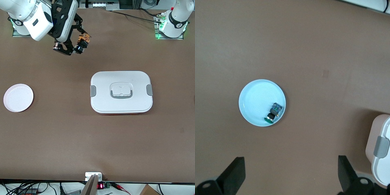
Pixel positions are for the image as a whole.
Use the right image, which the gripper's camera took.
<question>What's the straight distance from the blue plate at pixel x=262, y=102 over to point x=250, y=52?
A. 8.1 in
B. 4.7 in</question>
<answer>A.</answer>
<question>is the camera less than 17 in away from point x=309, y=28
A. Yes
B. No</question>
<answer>B.</answer>
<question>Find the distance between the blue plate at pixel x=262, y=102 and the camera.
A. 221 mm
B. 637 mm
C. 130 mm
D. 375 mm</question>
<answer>B.</answer>
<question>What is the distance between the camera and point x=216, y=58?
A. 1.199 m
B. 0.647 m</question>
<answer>B.</answer>
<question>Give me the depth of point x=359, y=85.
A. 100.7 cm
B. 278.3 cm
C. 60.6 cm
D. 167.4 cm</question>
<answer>C.</answer>
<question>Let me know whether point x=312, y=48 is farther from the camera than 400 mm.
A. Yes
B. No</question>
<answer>A.</answer>
